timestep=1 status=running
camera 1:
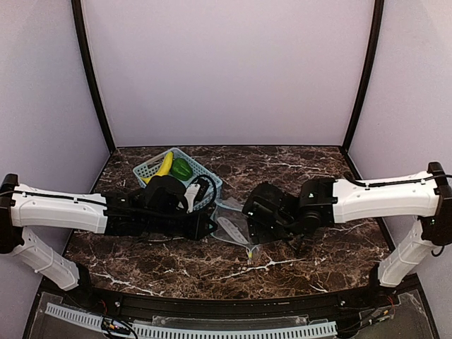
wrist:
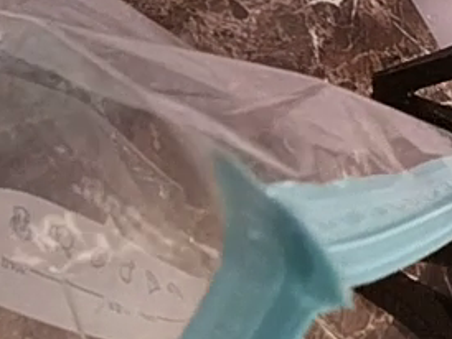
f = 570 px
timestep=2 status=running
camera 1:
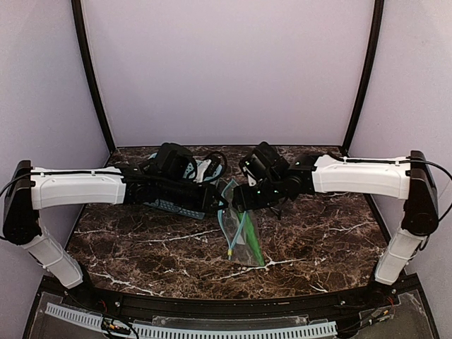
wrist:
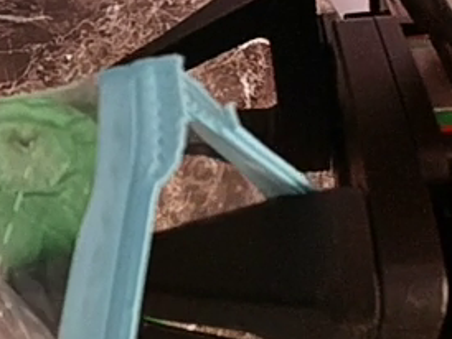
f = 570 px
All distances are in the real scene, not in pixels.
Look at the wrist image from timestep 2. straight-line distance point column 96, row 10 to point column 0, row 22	7.1 cm
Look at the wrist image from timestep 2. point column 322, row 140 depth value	16.9 cm
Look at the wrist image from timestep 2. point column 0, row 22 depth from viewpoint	28.9 cm
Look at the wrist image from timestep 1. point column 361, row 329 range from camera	33.6 cm
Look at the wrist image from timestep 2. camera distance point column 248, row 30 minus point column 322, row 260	6.2 cm
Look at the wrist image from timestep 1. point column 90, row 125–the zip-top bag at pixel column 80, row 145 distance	1.1 cm
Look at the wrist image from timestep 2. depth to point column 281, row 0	14.0 cm
